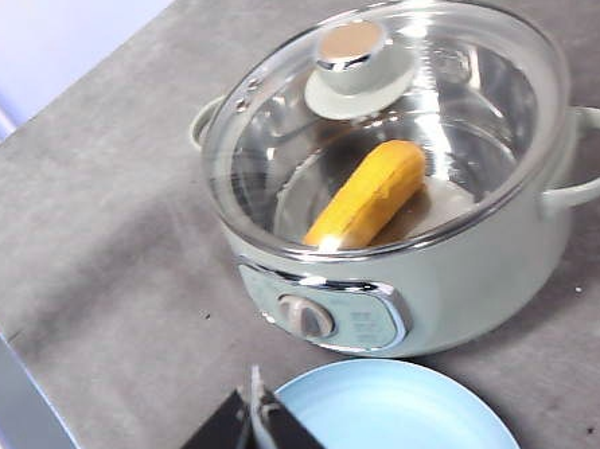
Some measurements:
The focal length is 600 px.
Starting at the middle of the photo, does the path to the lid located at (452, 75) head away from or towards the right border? towards
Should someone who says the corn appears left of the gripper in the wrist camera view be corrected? yes
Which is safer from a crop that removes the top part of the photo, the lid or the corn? the corn
